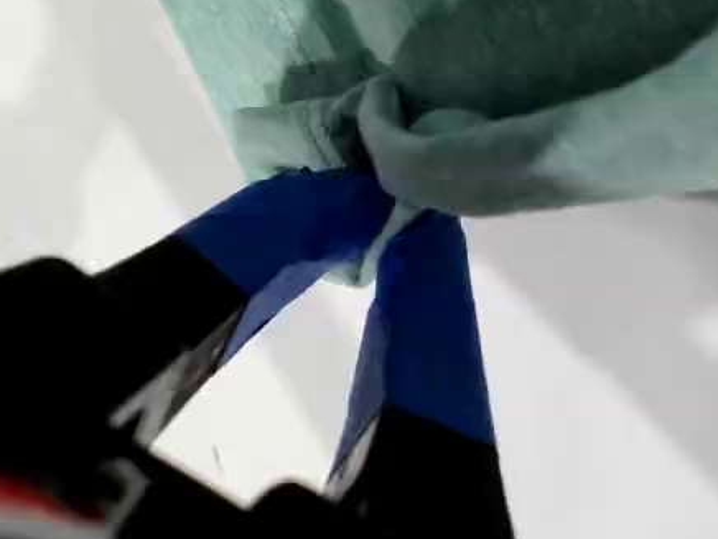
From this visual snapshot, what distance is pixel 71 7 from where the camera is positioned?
19.9 centimetres

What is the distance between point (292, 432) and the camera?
0.236 meters

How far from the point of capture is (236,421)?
25.0 centimetres

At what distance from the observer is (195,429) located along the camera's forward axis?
268 mm

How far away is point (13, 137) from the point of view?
0.806 ft

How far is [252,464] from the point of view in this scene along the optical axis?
0.258m

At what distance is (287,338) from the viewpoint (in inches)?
8.47

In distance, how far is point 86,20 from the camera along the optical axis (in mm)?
198
